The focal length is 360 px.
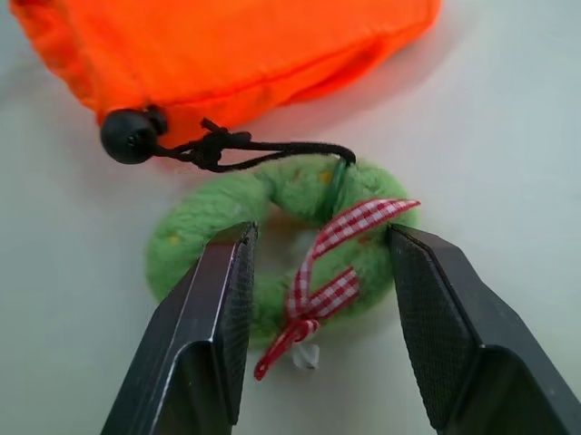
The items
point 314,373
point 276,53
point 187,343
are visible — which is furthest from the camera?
point 276,53

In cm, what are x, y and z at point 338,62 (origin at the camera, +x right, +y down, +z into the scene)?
(2.0, -5.9, 13.7)

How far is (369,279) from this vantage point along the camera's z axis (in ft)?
0.314

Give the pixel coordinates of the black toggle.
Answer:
(129, 137)

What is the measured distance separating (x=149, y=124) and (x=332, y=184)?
0.059 meters

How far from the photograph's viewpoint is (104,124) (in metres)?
0.104

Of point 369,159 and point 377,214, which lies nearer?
point 377,214

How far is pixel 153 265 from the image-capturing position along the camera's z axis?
0.311 ft

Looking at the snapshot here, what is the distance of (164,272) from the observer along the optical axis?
0.094m

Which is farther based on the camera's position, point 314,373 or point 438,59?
point 438,59

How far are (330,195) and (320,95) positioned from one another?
2.52 inches

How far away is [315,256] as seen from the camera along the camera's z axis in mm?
98

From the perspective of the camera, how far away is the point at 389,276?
3.88 inches

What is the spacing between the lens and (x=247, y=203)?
107 millimetres

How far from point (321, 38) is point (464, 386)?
0.392 ft

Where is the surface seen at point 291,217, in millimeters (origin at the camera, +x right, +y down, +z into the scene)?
(2, 0, 117)

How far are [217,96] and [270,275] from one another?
0.202ft

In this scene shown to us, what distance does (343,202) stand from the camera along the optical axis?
105 mm
